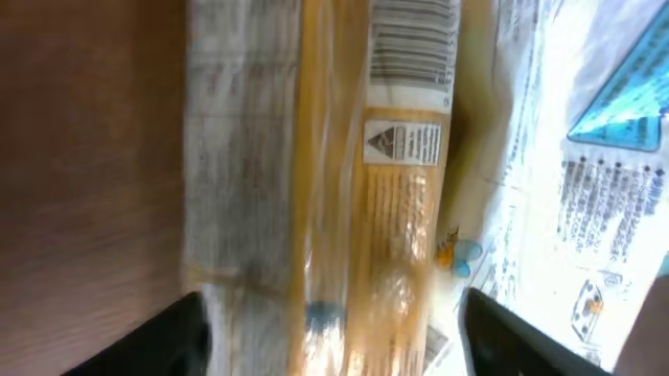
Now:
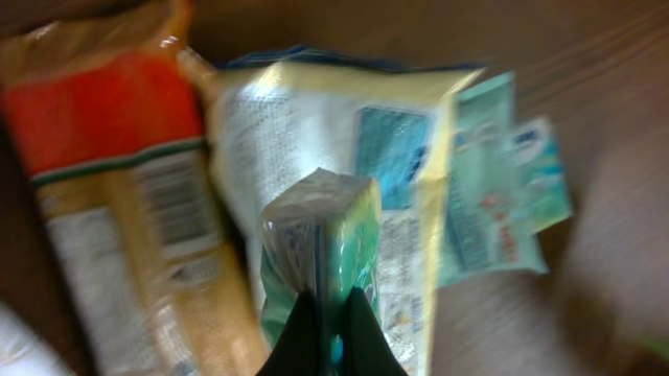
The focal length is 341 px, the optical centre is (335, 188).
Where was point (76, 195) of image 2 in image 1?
out of view
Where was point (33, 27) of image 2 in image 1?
out of view
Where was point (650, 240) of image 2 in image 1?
out of view
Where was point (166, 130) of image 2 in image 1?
out of view
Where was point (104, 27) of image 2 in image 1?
out of view
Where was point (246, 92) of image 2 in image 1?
out of view
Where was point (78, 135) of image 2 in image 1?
out of view
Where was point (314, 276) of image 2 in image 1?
moved
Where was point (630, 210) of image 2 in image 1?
out of view
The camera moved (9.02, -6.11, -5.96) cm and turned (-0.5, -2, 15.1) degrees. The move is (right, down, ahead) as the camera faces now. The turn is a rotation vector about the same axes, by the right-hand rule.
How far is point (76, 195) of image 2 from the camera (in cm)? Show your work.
In image 1: out of view, so can't triangulate
Depth by eye ≈ 15.1 cm
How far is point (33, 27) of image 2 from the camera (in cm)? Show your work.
In image 1: out of view, so can't triangulate
Depth by eye ≈ 17.0 cm
